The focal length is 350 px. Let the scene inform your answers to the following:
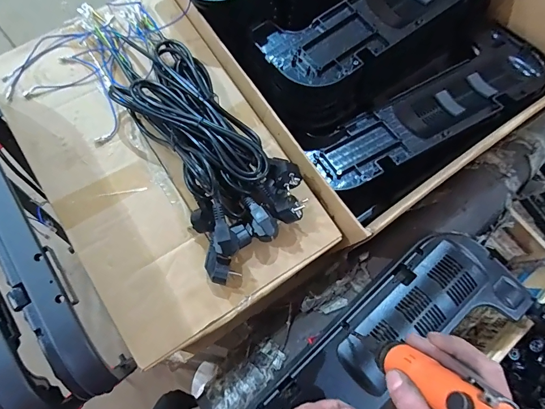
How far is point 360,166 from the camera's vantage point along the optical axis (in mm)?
599

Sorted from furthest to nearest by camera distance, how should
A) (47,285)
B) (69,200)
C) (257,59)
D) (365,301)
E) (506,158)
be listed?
(506,158), (257,59), (365,301), (69,200), (47,285)

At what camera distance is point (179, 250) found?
495mm

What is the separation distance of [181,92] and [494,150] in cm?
55.9

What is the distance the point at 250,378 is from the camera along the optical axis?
517mm

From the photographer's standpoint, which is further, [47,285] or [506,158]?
[506,158]

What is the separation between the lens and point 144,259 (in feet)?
1.569

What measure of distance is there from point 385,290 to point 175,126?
388 mm

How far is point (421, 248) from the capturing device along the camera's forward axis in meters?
0.555

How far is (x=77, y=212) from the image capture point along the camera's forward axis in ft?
1.557

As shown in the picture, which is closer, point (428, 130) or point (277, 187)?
point (277, 187)

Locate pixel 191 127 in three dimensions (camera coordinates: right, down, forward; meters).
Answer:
(-0.118, -0.108, 0.483)

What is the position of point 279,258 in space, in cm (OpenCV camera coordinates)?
(0.7, 7.8, 50.8)

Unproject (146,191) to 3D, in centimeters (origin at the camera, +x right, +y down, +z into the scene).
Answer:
(-19.4, -1.9, 51.1)

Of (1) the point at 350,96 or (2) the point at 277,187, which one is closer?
(2) the point at 277,187

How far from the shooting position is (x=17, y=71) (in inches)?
19.97

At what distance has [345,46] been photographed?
0.591 metres

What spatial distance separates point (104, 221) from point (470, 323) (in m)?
0.667

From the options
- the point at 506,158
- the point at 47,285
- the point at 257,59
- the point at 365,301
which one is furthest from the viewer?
the point at 506,158

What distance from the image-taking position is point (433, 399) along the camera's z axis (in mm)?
311

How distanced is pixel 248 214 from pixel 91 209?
23.1cm

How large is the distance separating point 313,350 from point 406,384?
0.620 ft

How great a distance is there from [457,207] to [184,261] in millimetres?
463
